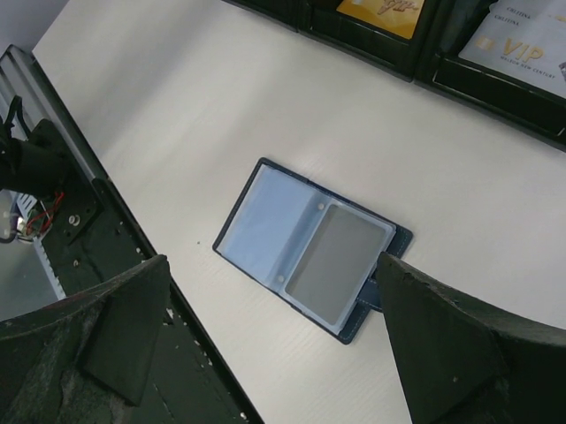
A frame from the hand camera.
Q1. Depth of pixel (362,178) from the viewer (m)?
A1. Approximately 0.297 m

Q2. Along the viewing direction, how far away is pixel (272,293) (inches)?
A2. Approximately 12.2 in

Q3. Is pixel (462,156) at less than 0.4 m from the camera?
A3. Yes

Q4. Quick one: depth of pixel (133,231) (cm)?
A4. Approximately 39.4 cm

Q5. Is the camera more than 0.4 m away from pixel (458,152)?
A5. No

